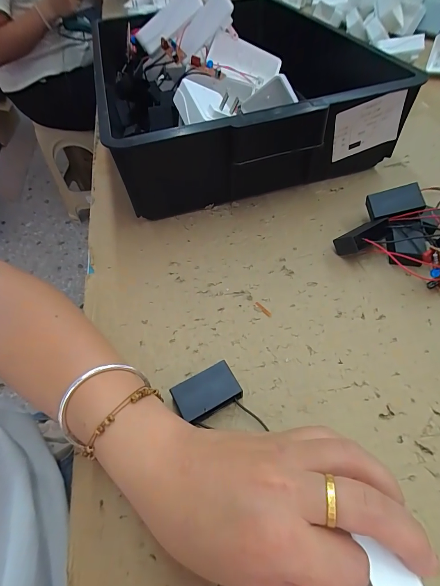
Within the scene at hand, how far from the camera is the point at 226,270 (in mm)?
314

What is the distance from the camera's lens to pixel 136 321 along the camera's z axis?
0.934 feet

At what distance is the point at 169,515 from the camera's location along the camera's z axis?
0.148 m

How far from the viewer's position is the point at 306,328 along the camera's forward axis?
269 mm

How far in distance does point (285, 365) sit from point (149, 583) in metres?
0.162

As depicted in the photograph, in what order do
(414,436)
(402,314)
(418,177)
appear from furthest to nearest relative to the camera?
(418,177) > (402,314) > (414,436)

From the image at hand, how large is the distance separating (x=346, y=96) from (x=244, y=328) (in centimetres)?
25.1

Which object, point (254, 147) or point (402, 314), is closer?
point (402, 314)

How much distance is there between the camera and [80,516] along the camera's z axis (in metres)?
0.199

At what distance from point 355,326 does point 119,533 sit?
9.10 inches

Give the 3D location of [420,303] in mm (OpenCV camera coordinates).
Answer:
(181, 9, 276)

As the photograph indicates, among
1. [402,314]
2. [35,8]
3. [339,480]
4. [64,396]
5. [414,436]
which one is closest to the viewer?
[339,480]

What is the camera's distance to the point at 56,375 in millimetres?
200

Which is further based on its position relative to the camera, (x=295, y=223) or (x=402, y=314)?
(x=295, y=223)

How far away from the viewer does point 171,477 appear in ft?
0.516

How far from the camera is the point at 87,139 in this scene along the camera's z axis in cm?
129.3

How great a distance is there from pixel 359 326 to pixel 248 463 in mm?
169

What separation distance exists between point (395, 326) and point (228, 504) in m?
0.206

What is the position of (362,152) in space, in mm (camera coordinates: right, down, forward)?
(175, -173, 373)

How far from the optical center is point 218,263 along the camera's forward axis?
1.046ft

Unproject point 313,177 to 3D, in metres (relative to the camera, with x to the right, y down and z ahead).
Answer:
(0.121, -0.150, 0.394)

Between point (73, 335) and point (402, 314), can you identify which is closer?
point (73, 335)

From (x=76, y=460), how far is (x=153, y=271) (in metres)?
0.178
